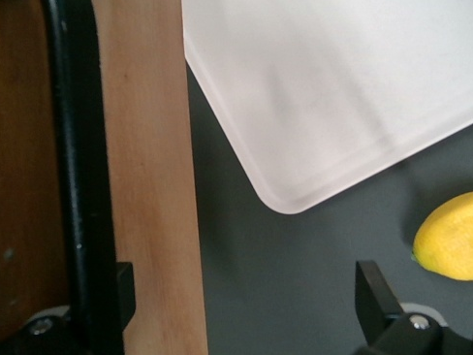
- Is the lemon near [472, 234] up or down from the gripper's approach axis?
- You'd move down.
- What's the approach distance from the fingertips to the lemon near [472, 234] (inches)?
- I'd say 4.1 in.
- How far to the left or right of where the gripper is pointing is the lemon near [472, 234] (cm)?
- 15.4 cm to the right, roughly.
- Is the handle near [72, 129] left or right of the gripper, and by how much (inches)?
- I'd say 1.6 in to the left.
